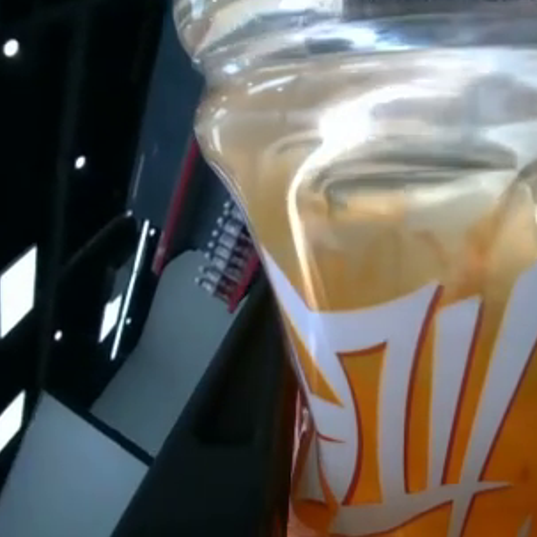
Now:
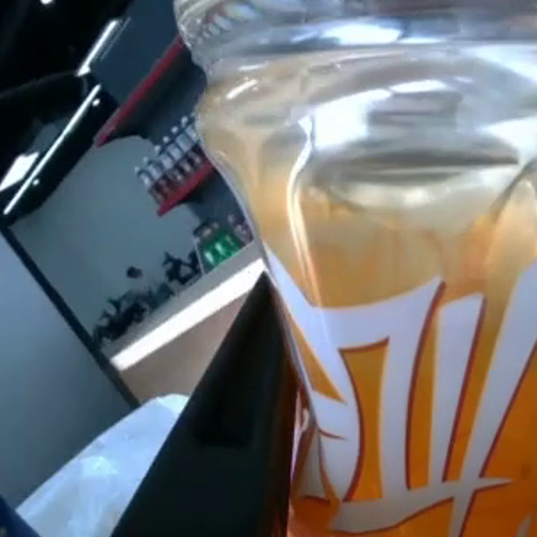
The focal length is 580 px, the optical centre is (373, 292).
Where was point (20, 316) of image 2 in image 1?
[101, 466]
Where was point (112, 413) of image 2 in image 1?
hidden
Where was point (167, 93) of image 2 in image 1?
[198, 202]
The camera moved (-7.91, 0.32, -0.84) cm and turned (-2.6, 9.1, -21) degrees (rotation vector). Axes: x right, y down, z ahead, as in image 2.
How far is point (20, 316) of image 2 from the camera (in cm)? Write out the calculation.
In image 1: (101, 466)
Lens distortion: small
With the camera's turn undone = (101, 466) rotated by (2.6, -9.1, 21) degrees = (-62, 318)
Shift in x = -62 - 20 = -82 px
Pixels from centre = -62 - 373 = -435 px
Depth = (focal length * move right - pixels from centre * move ahead) / shift = (580 * (-7.91) - (-435) * (-0.84)) / (-82) = (-4587.8 - 365.4) / (-82) = -4953.2 / (-82) = 60.4 cm
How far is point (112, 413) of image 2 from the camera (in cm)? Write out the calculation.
In image 1: hidden, so can't triangulate
Depth ≈ 62.2 cm
